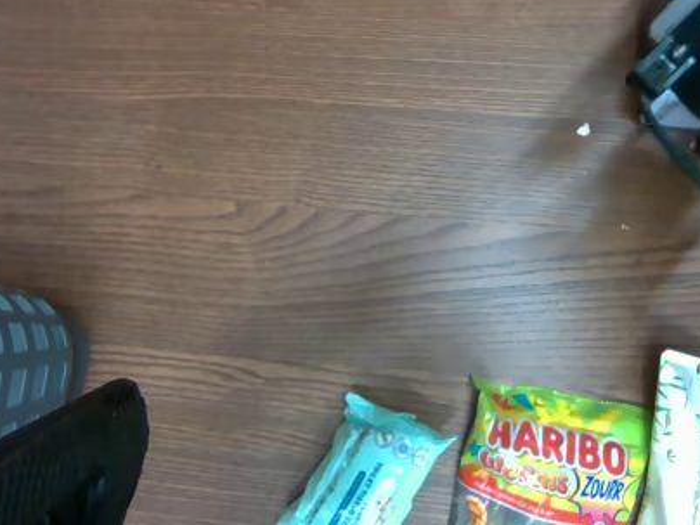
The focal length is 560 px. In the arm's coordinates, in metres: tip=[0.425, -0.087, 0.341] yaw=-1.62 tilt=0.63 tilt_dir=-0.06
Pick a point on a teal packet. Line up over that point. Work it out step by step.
Teal packet: at (387, 447)
Where the gripper would land: (426, 337)
Error right in the image: about -0.026 m
Error up in the image: about -0.075 m
Image right, in the arm's axes = (cos(yaw), sin(yaw)) = (cos(-1.62), sin(-1.62)) = (-0.049, -0.999)
Image up, in the arm's axes = (-sin(yaw), cos(yaw)) = (0.999, -0.049)
Move = error right * image right + error up * image up = -0.026 * (-0.049, -0.999) + (-0.075) * (0.999, -0.049) = (-0.074, 0.030) m
Goal = tip + move = (0.425, -0.087) + (-0.074, 0.030) = (0.351, -0.057) m
Length of the move = sqrt((-0.074)^2 + 0.030^2) = 0.080 m
Lined up before the move (within 0.02 m)? 0.080 >= 0.02, so no
